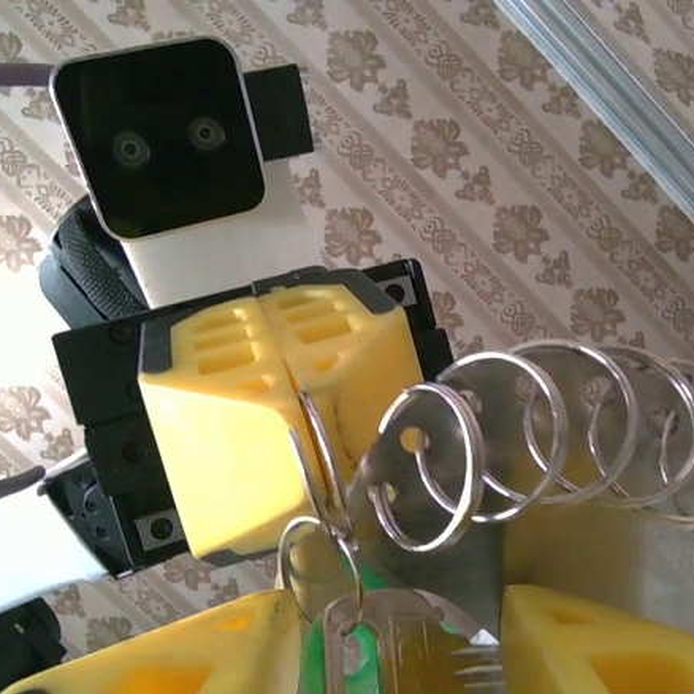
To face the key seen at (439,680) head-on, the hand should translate 0.6 cm right and 1.0 cm down.
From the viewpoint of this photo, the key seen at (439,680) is 9.4 cm away.
